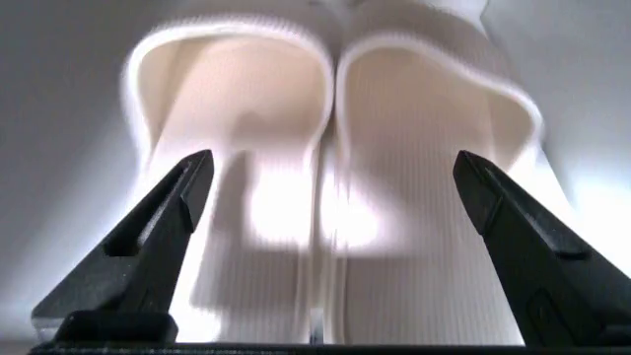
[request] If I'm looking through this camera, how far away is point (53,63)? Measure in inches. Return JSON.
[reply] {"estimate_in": 8.8}
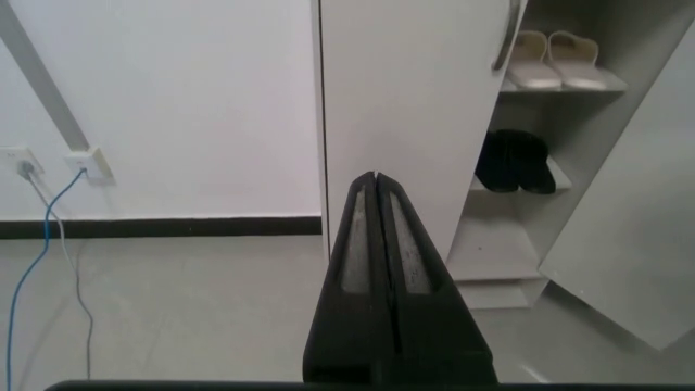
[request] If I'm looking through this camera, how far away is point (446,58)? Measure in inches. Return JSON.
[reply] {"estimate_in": 17.9}
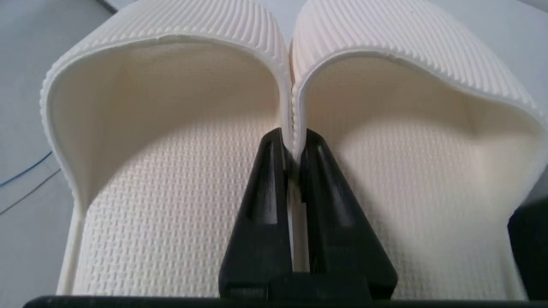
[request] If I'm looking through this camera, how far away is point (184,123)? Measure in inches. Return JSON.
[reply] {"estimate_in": 8.6}
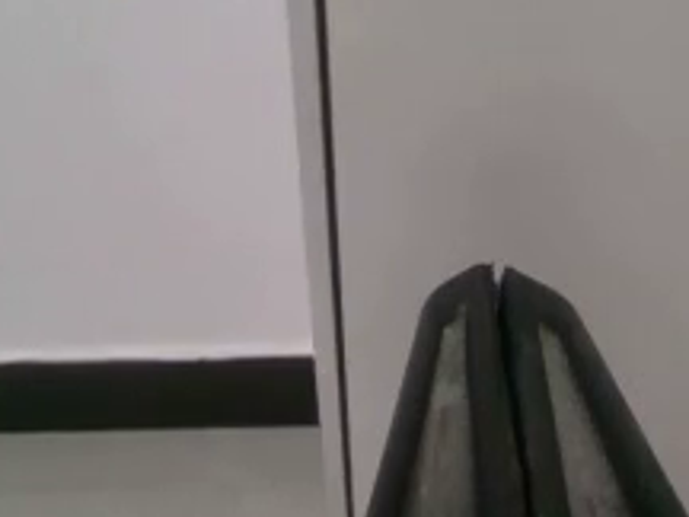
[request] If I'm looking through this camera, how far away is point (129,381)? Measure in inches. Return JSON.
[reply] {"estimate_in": 31.8}
